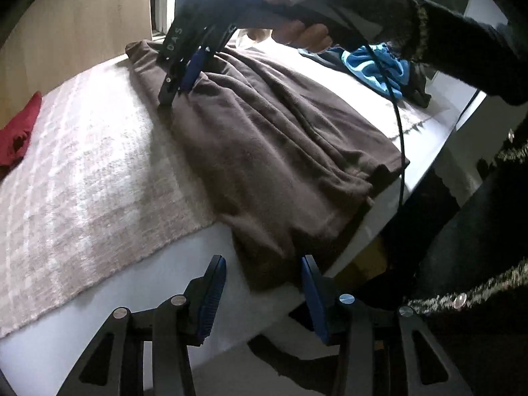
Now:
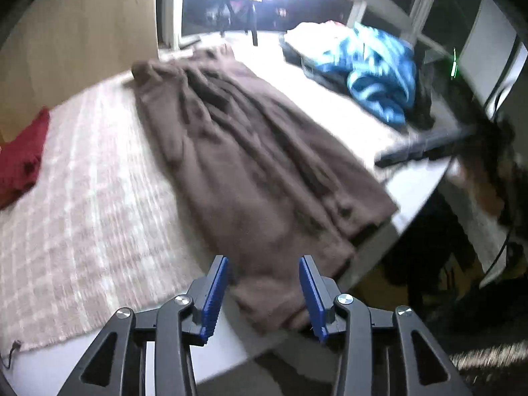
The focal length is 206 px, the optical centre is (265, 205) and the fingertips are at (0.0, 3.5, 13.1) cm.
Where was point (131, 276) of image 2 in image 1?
[112, 233]
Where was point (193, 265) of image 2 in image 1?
[185, 212]
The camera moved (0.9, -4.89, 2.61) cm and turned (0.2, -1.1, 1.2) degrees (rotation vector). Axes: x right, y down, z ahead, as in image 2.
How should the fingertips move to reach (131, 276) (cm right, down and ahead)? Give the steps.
In image 1: (112, 233)
Lens distortion: too large to triangulate
Depth by eye ≈ 16.3 cm
Right of the camera ≈ -13.2 cm
Down from the camera ≈ 7.0 cm
Offset = (right, down, depth) − fingertips = (-13.2, 7.0, 16.3) − (0.0, 3.5, 13.1) = (-13.2, 3.5, 3.2) cm
If I closed now, would that point be between the fingertips? no
